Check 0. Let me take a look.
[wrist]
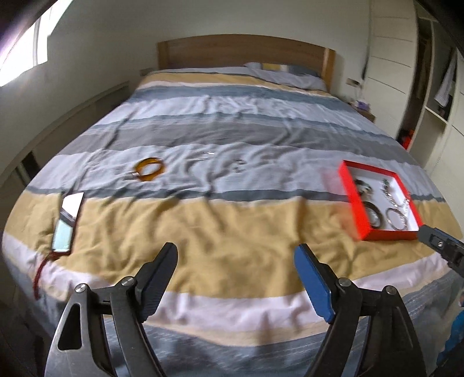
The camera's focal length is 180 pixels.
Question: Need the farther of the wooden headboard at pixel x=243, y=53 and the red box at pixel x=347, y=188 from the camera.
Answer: The wooden headboard

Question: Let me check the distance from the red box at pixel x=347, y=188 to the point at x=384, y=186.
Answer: 15.2 centimeters

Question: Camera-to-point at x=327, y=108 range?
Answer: 84.8 centimeters

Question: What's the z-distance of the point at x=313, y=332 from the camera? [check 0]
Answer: 15.9 centimeters

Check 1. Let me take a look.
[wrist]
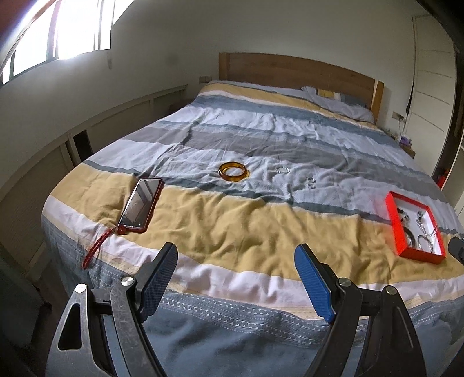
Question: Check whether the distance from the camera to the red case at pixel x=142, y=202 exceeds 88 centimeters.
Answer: No

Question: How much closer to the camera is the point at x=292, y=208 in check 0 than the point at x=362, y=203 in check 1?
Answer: 8.7 centimeters

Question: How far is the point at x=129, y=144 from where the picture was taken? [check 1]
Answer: 59.5 centimeters

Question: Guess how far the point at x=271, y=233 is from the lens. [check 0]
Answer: 26.8 centimeters

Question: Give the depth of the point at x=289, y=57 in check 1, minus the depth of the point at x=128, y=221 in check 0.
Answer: 107.7 centimeters

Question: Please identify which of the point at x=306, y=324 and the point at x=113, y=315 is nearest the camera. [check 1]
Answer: The point at x=113, y=315

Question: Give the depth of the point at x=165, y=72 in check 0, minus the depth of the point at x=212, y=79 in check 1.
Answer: -54.7 centimeters

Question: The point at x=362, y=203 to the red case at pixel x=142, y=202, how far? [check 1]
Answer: 55.4 centimeters

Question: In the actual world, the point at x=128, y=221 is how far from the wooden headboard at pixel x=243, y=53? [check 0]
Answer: 180.5 centimeters

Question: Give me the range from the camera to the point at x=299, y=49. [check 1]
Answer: 126.9 centimeters

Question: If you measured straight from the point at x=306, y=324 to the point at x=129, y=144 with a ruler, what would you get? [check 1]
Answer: 76.4 centimeters

